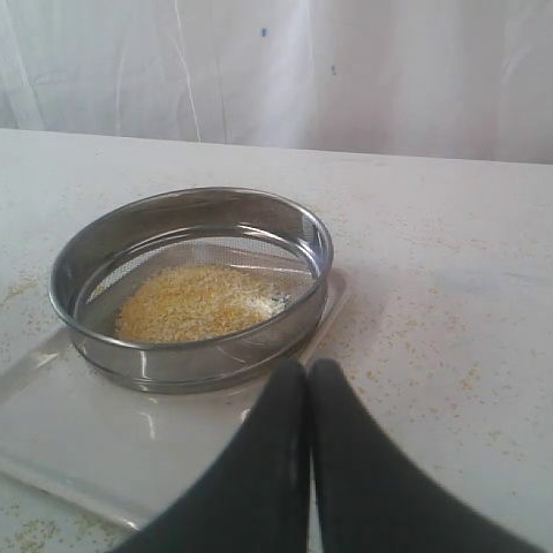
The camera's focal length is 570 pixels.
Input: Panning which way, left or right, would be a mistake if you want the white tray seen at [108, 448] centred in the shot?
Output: Right
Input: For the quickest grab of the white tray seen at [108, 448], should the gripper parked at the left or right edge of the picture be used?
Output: Left
